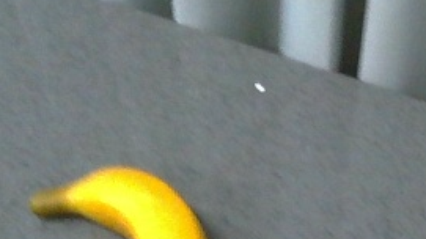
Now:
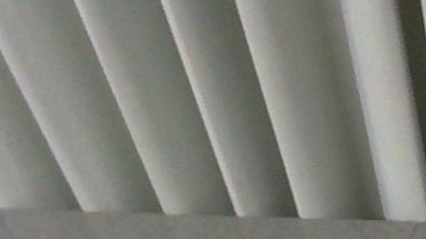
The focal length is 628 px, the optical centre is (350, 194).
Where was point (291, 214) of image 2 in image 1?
[165, 13]
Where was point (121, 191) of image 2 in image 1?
out of view
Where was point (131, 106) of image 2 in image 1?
out of view
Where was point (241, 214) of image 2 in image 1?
out of view
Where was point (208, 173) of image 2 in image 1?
out of view
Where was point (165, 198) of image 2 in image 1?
out of view
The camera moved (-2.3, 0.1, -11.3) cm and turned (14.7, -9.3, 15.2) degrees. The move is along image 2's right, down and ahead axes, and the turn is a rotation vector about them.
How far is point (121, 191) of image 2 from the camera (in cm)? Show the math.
In image 1: out of view, so can't triangulate
Depth ≈ 78.2 cm
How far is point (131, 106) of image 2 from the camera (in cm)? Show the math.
In image 1: out of view, so can't triangulate
Depth ≈ 67.9 cm
